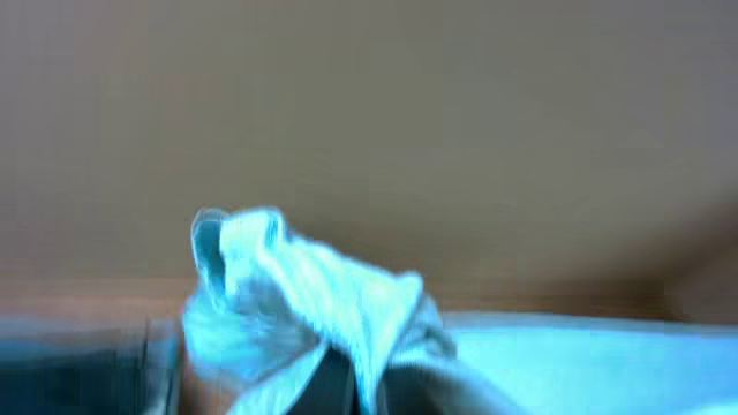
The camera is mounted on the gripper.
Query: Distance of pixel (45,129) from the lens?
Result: 0.371 m
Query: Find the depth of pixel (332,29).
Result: 0.338 m
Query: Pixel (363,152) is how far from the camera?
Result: 0.462 m
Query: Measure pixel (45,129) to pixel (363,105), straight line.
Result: 0.322 m
